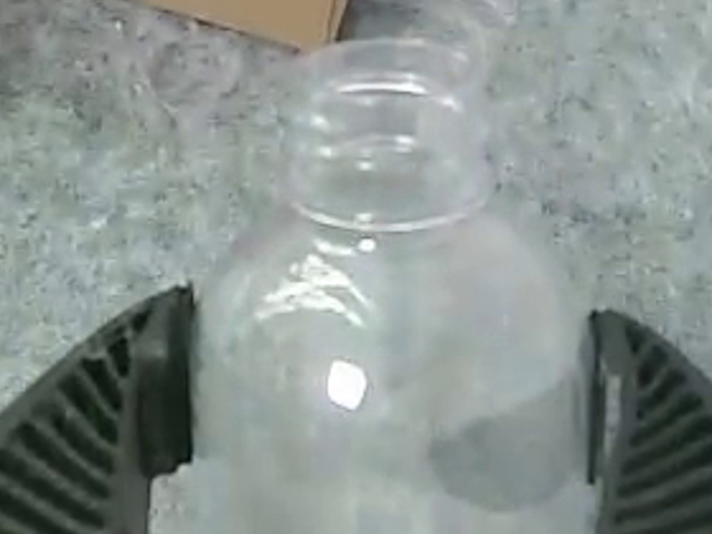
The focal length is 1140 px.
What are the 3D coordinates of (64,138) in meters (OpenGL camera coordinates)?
(-0.062, 0.027, -0.244)

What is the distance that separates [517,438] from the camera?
0.136m

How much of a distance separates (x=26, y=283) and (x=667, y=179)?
137 mm

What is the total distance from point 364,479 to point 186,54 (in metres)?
0.141

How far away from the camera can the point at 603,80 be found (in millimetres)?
256

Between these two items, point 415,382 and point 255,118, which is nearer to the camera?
point 415,382

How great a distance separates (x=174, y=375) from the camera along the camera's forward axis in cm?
12.8

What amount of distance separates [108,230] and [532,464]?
128 millimetres

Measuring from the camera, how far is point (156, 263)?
23.7cm

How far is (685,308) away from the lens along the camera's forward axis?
24.1 cm

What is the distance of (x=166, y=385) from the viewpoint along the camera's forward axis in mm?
126

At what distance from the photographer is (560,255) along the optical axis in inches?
9.53

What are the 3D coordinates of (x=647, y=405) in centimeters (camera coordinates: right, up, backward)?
(2.9, -1.4, -11.8)

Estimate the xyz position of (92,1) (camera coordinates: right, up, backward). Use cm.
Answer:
(-5.9, 6.0, -25.4)

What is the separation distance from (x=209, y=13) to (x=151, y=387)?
5.57 inches

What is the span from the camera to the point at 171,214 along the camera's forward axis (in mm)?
240

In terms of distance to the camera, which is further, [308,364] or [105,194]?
[105,194]

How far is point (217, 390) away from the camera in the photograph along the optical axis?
0.136 metres

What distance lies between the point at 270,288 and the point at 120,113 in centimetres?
11.9

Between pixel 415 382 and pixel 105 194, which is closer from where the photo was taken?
pixel 415 382

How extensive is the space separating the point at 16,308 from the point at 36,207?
0.022 metres
